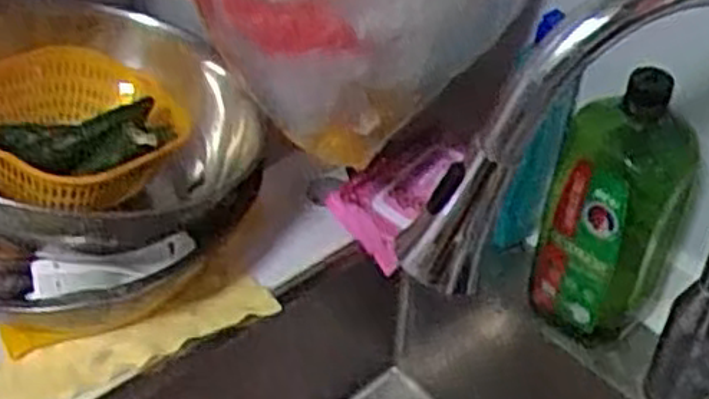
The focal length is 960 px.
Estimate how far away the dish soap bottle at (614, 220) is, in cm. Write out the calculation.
Edge pixels: (661, 69), (572, 336)
Physical size ≈ 22.3 cm
Size in the image = √((661 − 572)² + (336 − 69)²) = 281 px
Distance from the camera = focal length × physical size ÷ size in the image = 960 × 22.3 ÷ 281 = 76.2 cm
